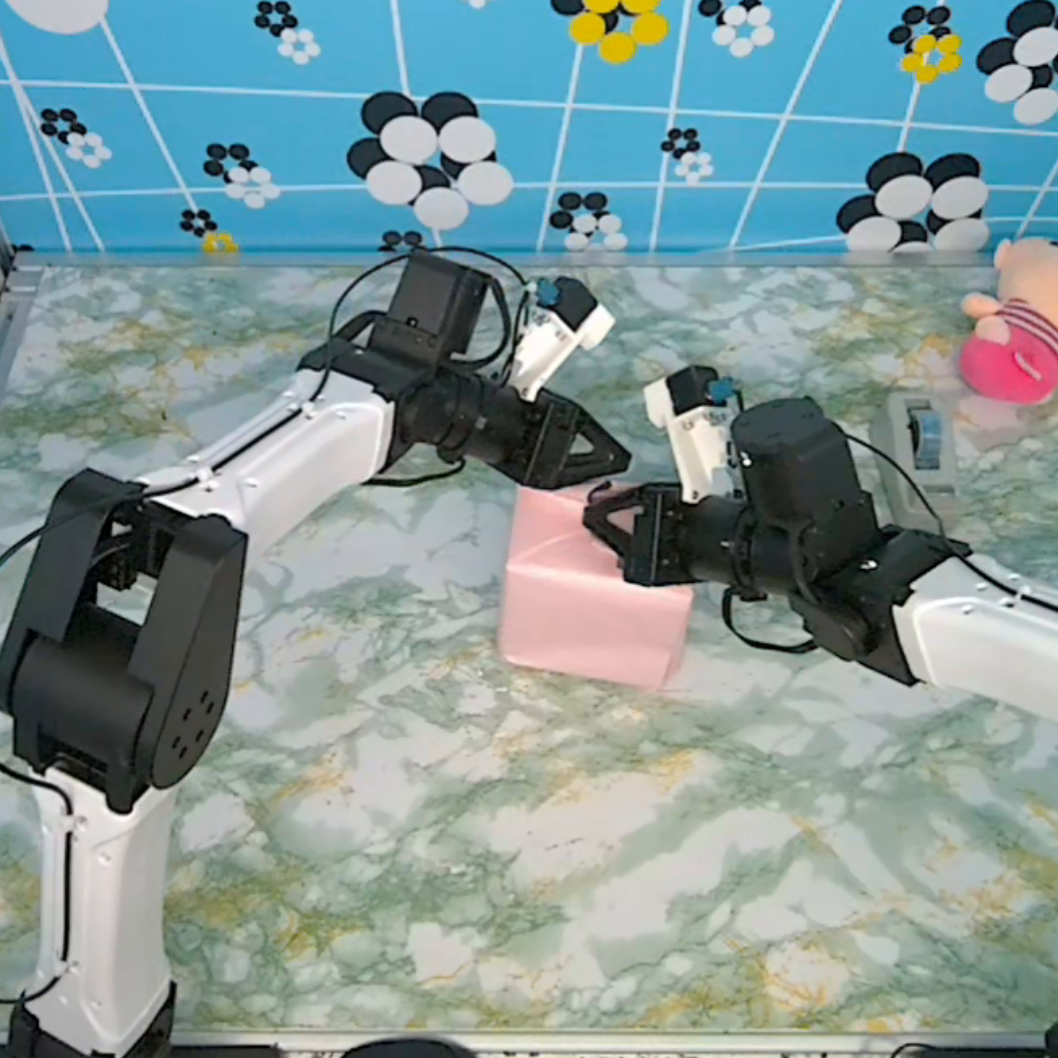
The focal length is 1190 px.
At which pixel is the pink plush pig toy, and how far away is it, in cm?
(1052, 310), 109.5 cm
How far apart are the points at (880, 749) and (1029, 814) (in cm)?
11.0
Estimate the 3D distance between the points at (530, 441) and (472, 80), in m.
0.439
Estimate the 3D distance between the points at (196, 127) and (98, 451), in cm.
32.4
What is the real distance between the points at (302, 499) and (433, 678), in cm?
35.6
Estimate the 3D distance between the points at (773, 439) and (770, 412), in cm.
3.5
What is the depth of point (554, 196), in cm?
122.0
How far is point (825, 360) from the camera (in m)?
1.152
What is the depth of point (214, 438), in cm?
109.5
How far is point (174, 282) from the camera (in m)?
1.214
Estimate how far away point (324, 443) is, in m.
0.651
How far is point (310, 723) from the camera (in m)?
0.922
